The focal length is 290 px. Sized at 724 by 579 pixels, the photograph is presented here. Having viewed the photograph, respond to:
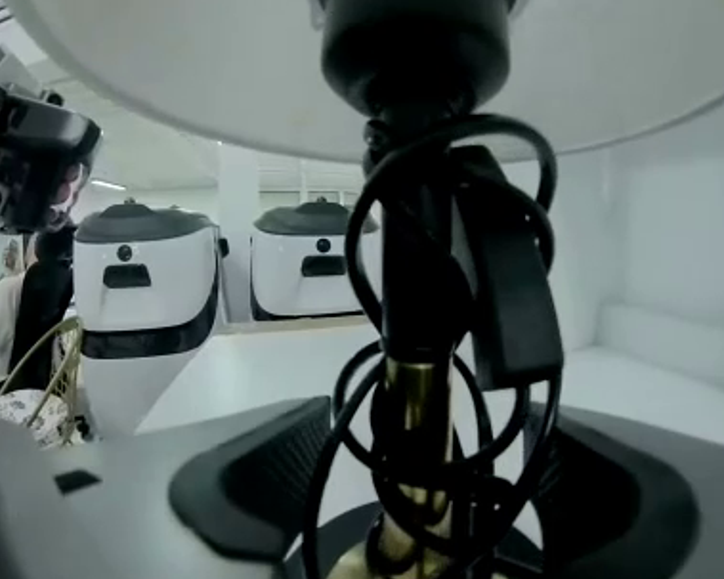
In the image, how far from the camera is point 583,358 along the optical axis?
315 millimetres

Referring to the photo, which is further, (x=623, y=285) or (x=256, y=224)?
(x=256, y=224)

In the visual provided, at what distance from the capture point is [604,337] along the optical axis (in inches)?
13.10

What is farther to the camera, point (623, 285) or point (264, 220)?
point (264, 220)

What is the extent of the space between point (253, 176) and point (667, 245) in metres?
1.967

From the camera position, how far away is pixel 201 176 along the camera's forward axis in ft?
15.554

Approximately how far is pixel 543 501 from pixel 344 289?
40.51 inches

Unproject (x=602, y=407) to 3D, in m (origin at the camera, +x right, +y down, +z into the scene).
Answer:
(0.225, 0.124, 0.210)

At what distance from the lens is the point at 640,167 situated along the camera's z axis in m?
0.259

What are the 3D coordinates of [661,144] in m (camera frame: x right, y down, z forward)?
(0.385, -0.192, 0.220)

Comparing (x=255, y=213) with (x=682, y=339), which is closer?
(x=682, y=339)

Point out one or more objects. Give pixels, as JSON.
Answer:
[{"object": "single table lamp", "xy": [413, 8]}]

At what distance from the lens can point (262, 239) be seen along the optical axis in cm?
106.6

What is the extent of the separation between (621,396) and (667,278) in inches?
7.30

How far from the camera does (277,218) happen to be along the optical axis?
3.515ft

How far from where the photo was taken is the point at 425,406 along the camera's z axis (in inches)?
3.22

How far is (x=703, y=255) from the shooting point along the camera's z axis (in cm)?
19.0

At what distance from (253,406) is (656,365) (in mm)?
488
